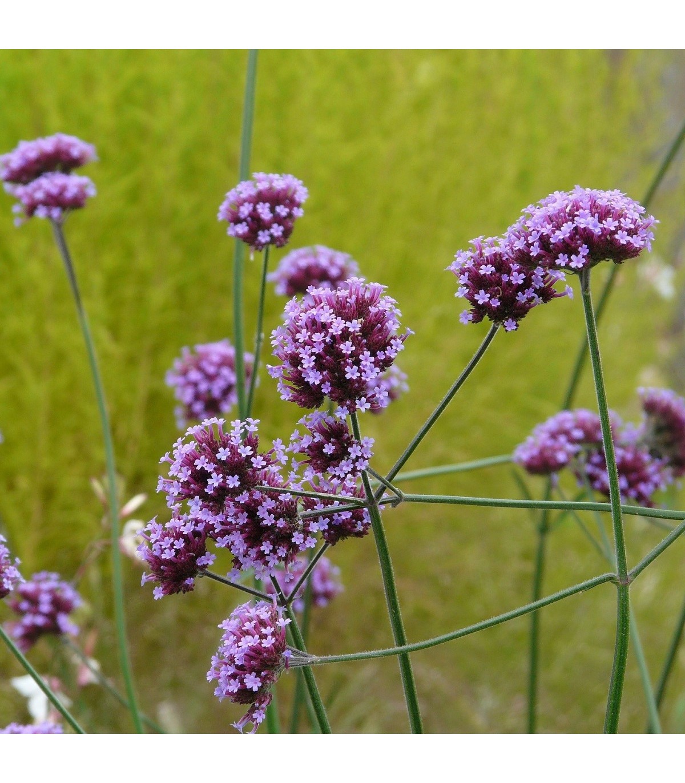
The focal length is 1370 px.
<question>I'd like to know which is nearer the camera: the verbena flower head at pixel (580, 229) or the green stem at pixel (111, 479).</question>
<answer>the verbena flower head</answer>
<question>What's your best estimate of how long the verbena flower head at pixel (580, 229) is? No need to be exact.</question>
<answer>~3 centimetres</answer>
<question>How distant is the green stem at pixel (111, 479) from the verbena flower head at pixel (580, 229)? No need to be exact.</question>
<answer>~18 centimetres</answer>
